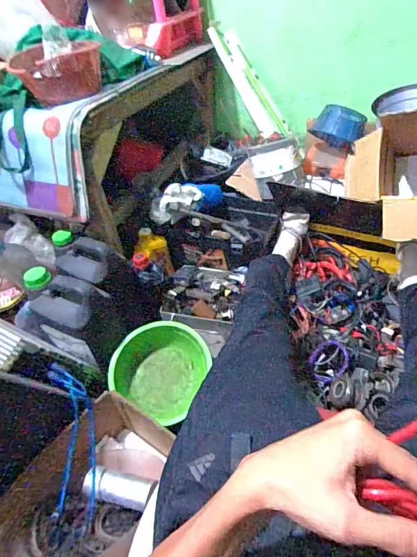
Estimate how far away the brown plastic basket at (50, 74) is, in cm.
84.5
